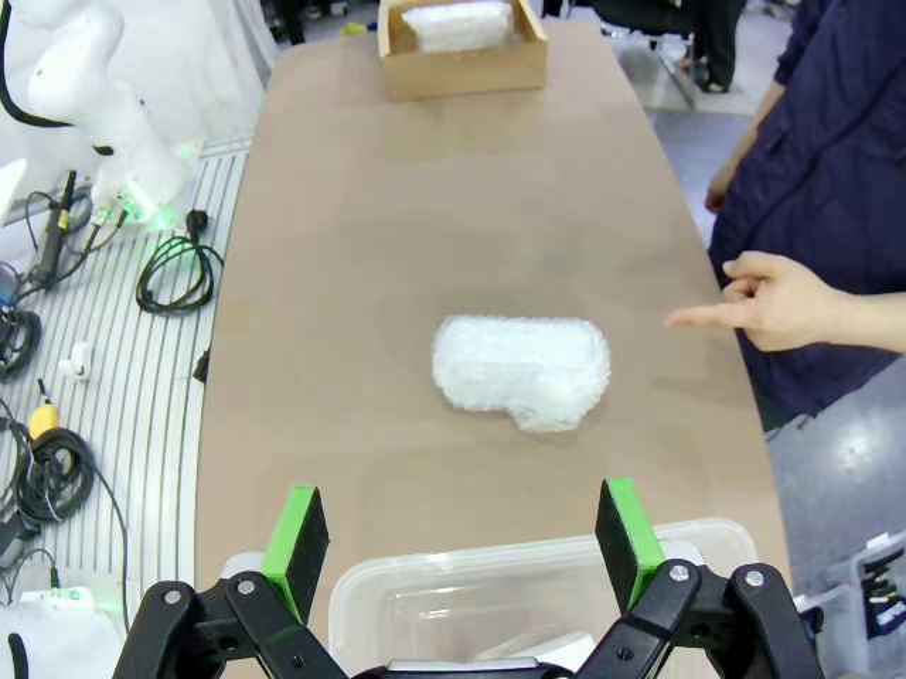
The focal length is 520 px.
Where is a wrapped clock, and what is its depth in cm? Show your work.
Position in the image: (518, 371)
Opposite edges: (431, 372), (608, 376)
Size in pixels = √((608 − 431)² + (376 − 372)²) = 177 px
Physical size ≈ 15.6 cm
Distance = focal length × physical size / size in pixels = 520 × 15.6 / 177 = 45.8 cm
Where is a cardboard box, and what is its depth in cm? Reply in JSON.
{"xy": [460, 68], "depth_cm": 67.1}
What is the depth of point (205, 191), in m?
0.851
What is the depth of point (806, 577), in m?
1.152
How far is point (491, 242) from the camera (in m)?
0.593
